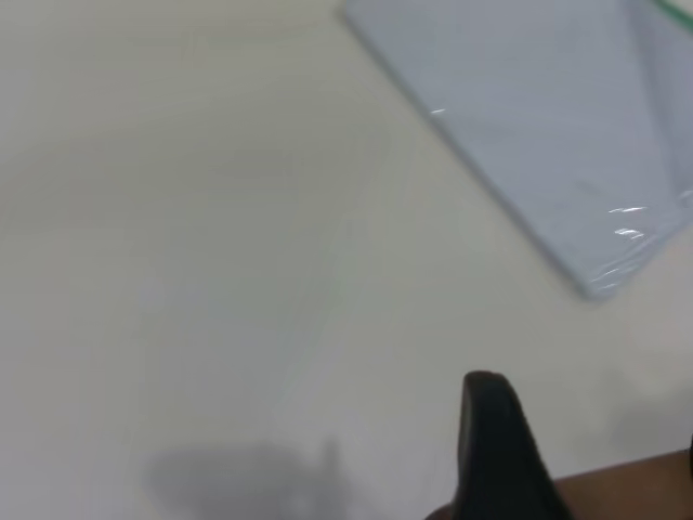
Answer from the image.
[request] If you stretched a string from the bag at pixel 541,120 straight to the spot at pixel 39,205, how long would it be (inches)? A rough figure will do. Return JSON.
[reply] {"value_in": 15}
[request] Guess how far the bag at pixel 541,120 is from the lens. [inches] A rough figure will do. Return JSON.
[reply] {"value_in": 21}
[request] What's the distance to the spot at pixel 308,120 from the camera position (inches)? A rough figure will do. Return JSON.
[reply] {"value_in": 21}
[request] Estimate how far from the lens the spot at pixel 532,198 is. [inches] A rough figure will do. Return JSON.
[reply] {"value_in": 20}
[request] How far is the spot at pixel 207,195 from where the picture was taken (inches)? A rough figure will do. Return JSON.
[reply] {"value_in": 20}
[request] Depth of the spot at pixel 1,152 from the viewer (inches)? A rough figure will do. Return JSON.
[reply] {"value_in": 20}
